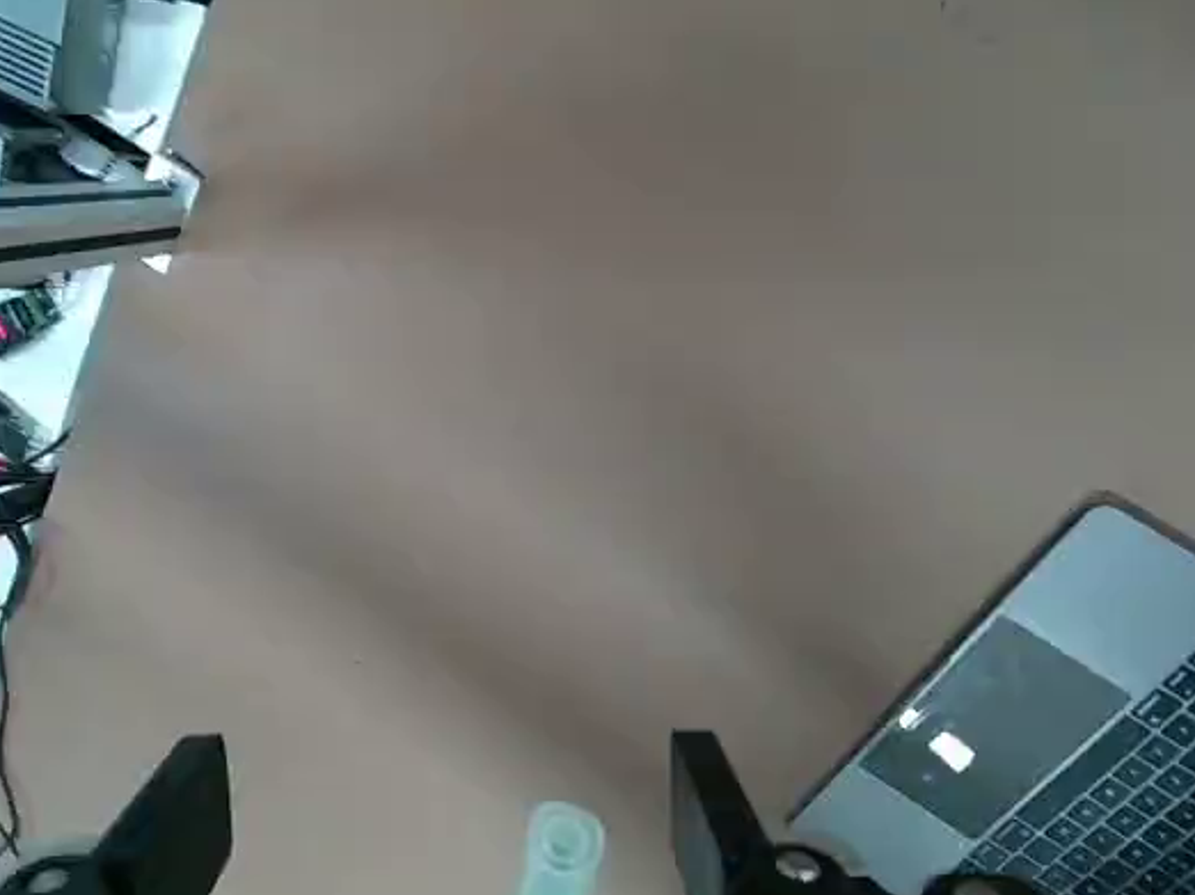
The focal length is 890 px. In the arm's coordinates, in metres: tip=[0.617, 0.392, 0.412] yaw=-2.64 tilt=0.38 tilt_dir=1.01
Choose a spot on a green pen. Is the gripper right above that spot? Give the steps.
Green pen: at (564, 834)
Where the gripper would land: (719, 338)
Error right in the picture ~ 0.017 m (as if seen from straight overhead; perspective puts the point's pixel left of the landing spot)
Error up in the picture ~ -0.024 m
Picture right, in the arm's axes = (cos(yaw), sin(yaw)) = (cos(-2.64), sin(-2.64)) = (-0.877, -0.481)
Picture up, in the arm's axes = (-sin(yaw), cos(yaw)) = (0.481, -0.877)
Move = error right * picture right + error up * picture up = 0.017 * (-0.877, -0.481) + (-0.024) * (0.481, -0.877) = (-0.026, 0.013) m
Goal = tip + move = (0.617, 0.392) + (-0.026, 0.013) = (0.591, 0.405) m
Length of the move = sqrt((-0.026)**2 + 0.013**2) = 0.029 m
Lined up (within 0.02 m)? 0.029 >= 0.02, so no
